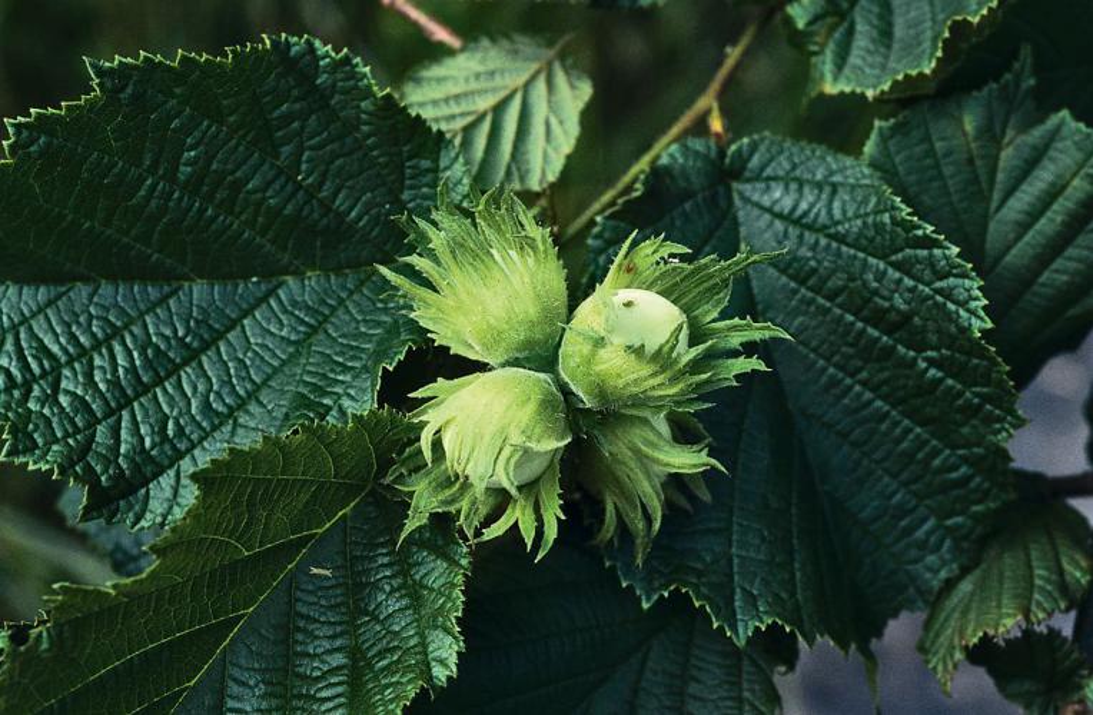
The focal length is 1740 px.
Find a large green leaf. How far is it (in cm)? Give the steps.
Pixel: (831, 399)
Edge pixels: (797, 146), (861, 644)
Apparent span = √((861 - 797)² + (644 - 146)²) = 502 px
True span ≈ 8.5 cm
Depth = focal length · true span / apparent span = 1740 · 8.5 / 502 = 29.5 cm
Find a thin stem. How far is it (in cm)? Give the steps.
Pixel: (675, 127)
Edge pixels: (564, 242), (776, 5)
Apparent span = √((776 - 564)² + (242 - 5)²) = 318 px
True span ≈ 5.9 cm
Depth = focal length · true span / apparent span = 1740 · 5.9 / 318 = 32.3 cm
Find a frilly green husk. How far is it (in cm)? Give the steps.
Pixel: (487, 282)
Edge pixels: (432, 212), (552, 363)
Apparent span = √((552 - 432)² + (363 - 212)²) = 193 px
True span ≈ 2.8 cm
Depth = focal length · true span / apparent span = 1740 · 2.8 / 193 = 25.2 cm
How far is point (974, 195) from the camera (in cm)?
30.4
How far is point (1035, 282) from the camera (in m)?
0.307
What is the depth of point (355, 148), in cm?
28.4
